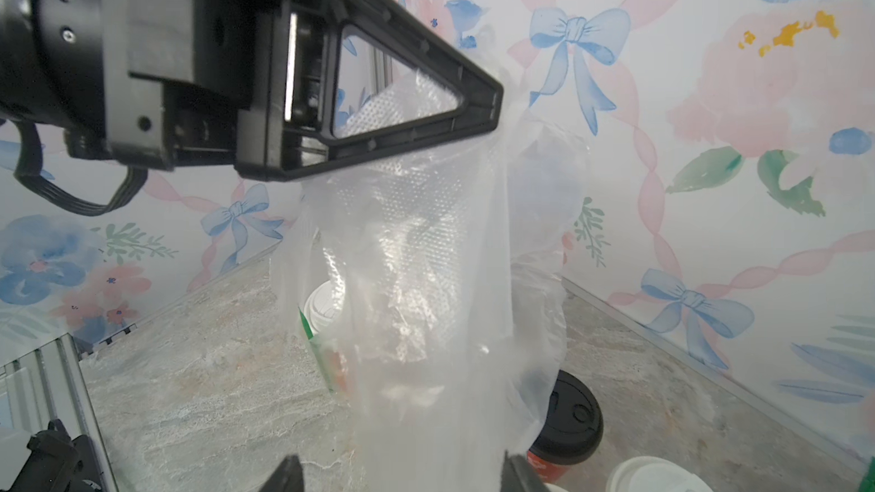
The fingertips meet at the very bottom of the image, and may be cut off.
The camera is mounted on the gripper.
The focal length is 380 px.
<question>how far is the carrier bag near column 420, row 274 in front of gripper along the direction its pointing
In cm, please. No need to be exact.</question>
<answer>6 cm</answer>
